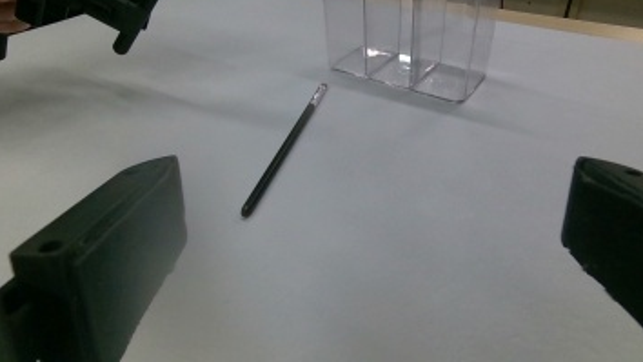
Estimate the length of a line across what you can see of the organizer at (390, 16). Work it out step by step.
Real size ≈ 13.0 cm
Edge pixels: (325, 12), (493, 23)
Size in pixels = √((493 - 325)² + (23 - 12)²) = 168 px
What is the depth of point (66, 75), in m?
0.378
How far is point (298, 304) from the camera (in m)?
0.174
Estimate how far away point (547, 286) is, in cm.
17.3
